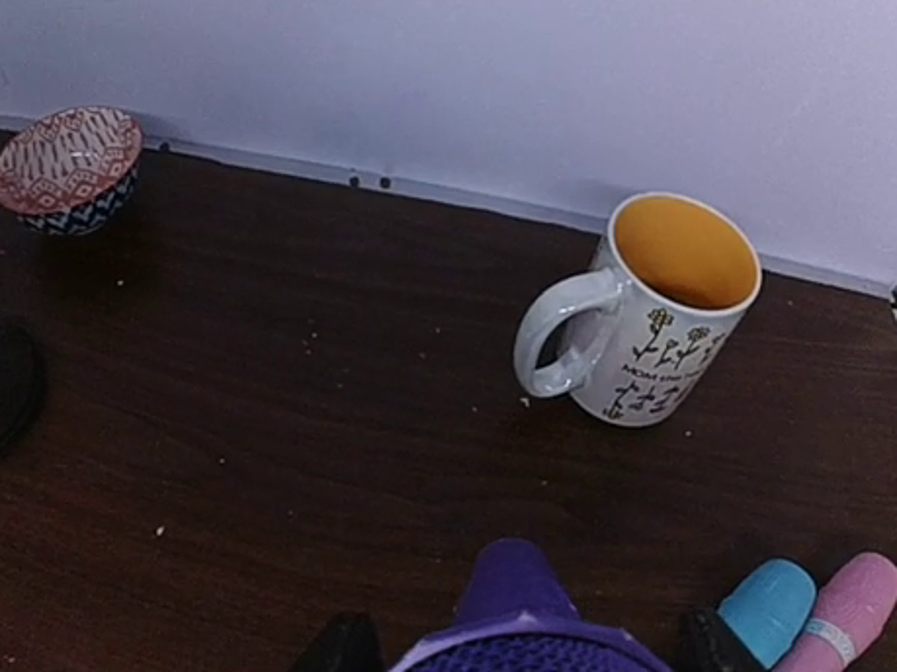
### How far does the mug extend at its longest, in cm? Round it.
~14 centimetres

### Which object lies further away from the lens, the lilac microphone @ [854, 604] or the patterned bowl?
the patterned bowl

